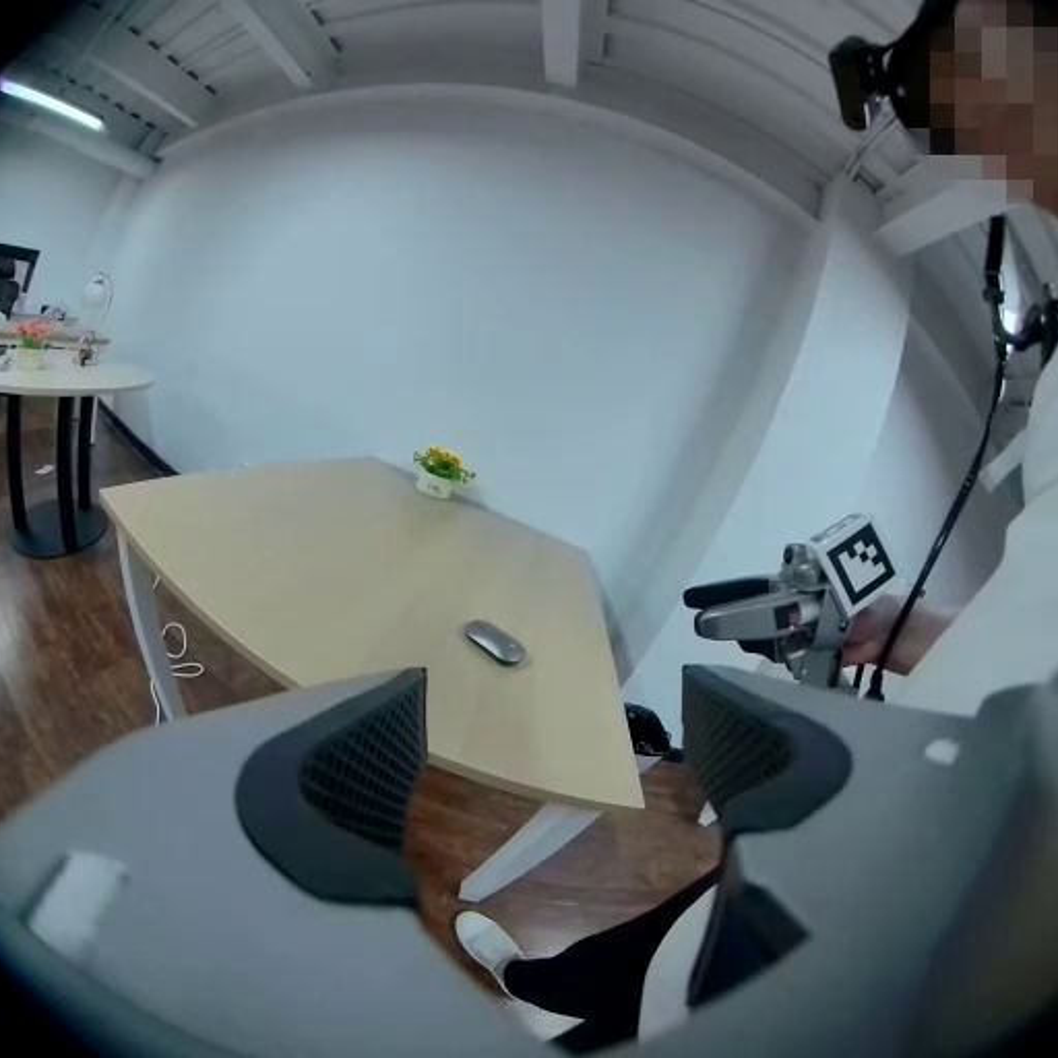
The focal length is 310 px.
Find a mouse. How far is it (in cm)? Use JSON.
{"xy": [496, 643], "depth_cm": 47.2}
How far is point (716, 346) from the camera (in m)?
1.065
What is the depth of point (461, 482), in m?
1.091
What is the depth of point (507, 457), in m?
1.190
